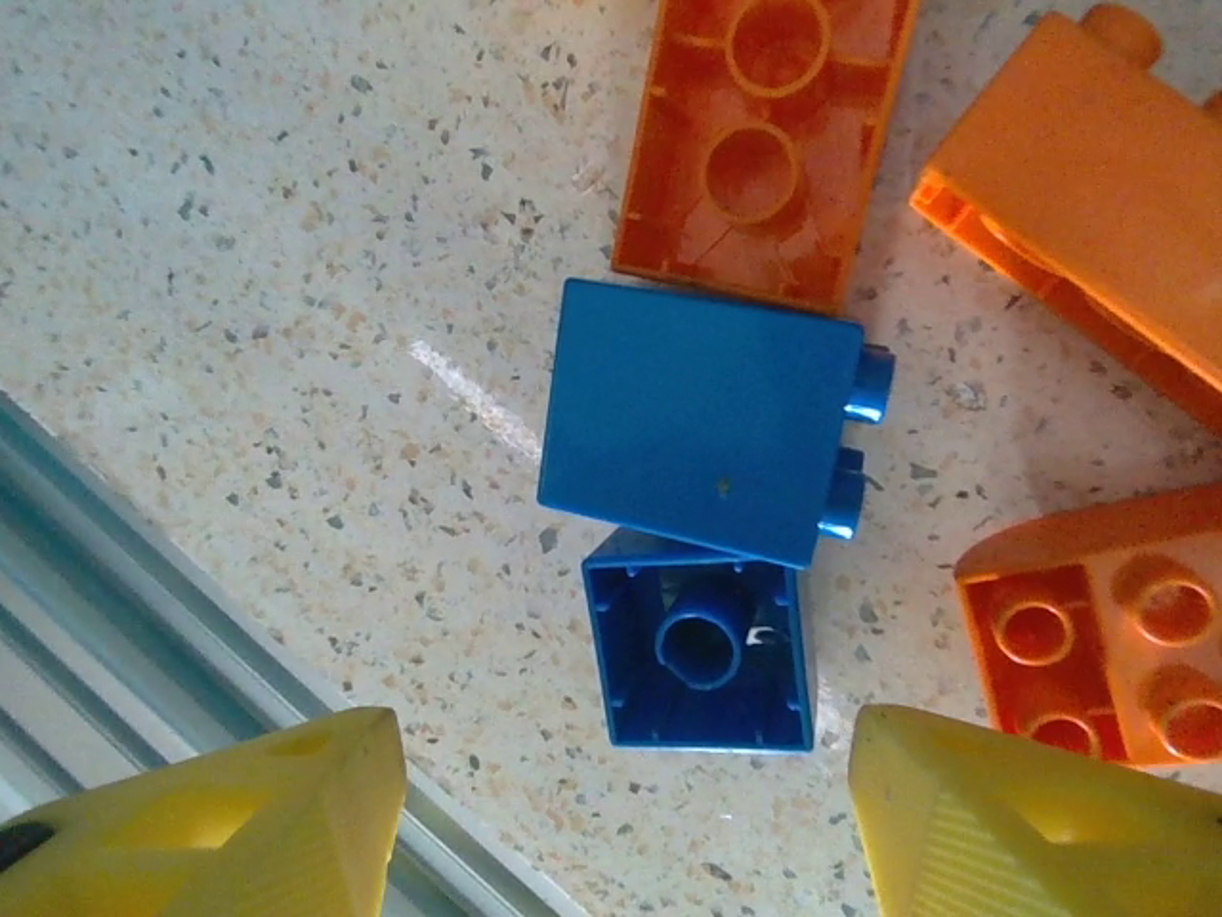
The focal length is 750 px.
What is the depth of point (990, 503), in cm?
11.7
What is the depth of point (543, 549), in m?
0.142
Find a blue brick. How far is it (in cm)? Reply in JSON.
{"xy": [697, 411], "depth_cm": 9.6}
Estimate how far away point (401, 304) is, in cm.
14.1
